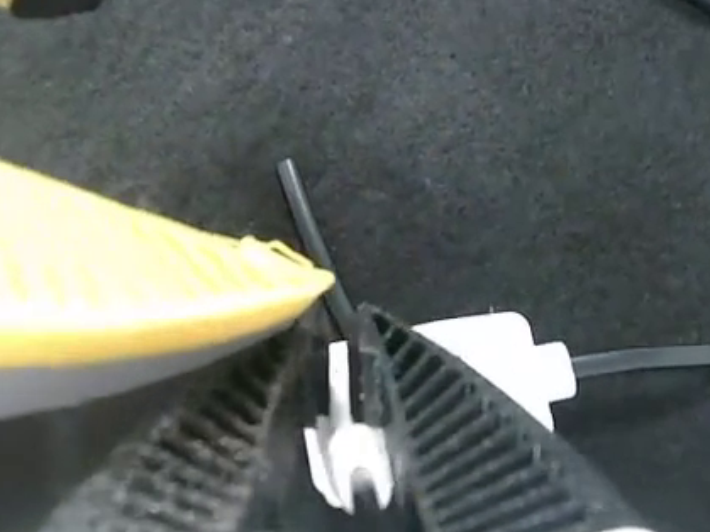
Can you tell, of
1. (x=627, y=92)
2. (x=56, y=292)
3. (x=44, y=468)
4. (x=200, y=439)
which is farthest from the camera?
(x=627, y=92)

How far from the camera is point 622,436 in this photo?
0.174 meters

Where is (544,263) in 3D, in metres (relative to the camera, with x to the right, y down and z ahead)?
(0.046, -0.001, 0.184)

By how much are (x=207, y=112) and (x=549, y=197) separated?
0.290 feet

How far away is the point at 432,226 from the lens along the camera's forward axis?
186 mm

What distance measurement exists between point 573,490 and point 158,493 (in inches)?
1.85

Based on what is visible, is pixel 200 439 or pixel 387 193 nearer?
pixel 200 439

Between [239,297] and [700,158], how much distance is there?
0.474 ft

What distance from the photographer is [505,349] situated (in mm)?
155

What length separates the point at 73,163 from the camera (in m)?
0.191

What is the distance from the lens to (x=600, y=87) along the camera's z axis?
7.71 inches

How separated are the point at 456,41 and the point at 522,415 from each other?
4.99 inches

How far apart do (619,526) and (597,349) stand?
0.100 metres

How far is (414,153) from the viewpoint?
0.628ft

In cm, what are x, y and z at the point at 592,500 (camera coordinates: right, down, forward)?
(2.7, 2.6, 8.7)

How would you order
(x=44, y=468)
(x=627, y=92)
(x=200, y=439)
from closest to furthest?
(x=200, y=439) < (x=44, y=468) < (x=627, y=92)

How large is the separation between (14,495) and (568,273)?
0.436 feet

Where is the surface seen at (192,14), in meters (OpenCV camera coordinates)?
(-0.043, -0.066, 0.202)

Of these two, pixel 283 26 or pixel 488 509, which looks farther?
pixel 283 26

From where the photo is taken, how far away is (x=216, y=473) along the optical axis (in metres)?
0.092

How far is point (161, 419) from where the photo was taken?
100 millimetres

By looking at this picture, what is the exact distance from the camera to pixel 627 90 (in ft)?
0.642
